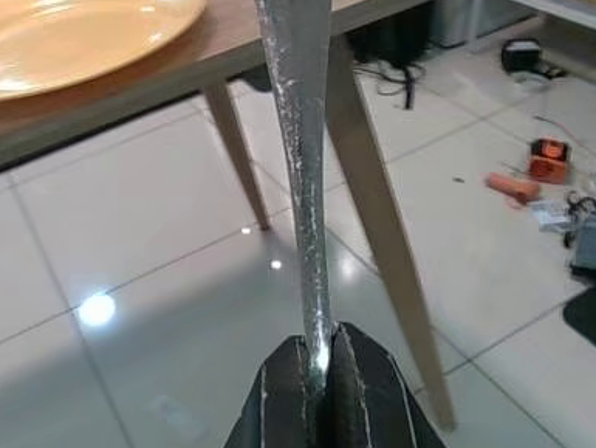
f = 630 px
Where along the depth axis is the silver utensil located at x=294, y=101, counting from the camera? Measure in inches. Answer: 4.5
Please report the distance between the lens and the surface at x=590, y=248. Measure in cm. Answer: 109.5
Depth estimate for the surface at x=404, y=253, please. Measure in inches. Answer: 27.3
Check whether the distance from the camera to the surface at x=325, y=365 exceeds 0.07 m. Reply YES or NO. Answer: YES
